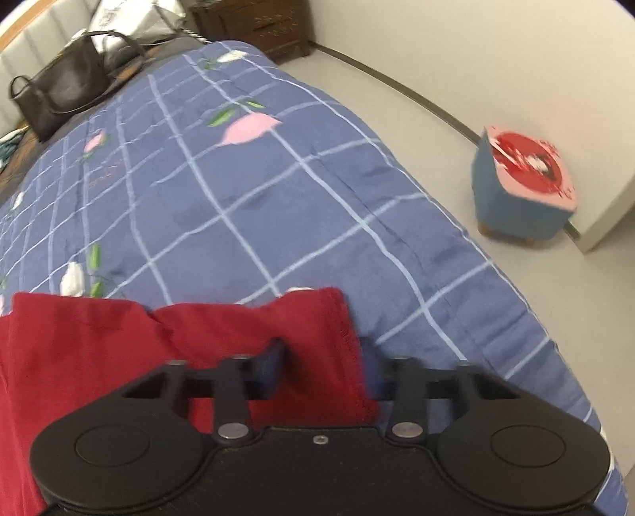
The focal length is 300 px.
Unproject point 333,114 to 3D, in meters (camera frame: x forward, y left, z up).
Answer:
(0.244, -0.011, 0.146)

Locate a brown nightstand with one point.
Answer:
[254, 19]

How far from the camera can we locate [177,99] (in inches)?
12.18

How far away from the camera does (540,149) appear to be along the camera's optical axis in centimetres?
61.7

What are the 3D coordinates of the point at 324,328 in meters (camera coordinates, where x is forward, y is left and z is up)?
(0.154, -0.001, -0.029)

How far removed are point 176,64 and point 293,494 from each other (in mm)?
575

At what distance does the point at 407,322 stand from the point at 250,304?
0.322 feet

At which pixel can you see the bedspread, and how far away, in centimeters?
[277,199], 21.1 centimeters

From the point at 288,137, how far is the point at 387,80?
1.257 m

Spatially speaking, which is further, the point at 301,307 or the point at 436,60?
the point at 436,60

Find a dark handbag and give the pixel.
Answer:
[63,87]

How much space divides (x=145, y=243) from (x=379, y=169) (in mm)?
198

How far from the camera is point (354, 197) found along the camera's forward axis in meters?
0.204

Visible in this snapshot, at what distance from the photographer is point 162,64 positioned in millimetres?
486

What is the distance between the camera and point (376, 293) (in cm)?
17.5

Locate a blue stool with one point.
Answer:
[524, 186]

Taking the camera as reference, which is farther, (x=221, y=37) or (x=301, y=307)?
(x=221, y=37)

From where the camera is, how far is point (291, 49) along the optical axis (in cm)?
129.8

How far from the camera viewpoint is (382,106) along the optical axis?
1.101 meters

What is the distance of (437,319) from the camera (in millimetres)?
164

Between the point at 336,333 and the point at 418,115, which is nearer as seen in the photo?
the point at 336,333
